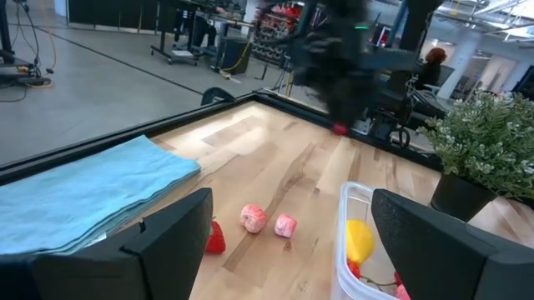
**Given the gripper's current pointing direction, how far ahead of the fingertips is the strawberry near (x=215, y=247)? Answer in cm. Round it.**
About 13 cm

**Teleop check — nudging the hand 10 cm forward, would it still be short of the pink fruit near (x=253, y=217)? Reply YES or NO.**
YES

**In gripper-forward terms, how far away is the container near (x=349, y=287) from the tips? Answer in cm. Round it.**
About 7 cm

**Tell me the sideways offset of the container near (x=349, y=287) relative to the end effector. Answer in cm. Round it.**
5 cm to the right

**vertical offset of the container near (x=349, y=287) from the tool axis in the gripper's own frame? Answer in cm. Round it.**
12 cm down

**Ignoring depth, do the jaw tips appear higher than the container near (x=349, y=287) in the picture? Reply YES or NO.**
YES

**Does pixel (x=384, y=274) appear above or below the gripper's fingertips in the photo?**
Below

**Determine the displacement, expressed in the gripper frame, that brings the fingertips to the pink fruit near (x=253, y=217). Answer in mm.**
30 mm to the left / 122 mm down / 173 mm forward

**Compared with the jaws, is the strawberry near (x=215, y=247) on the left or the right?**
Left

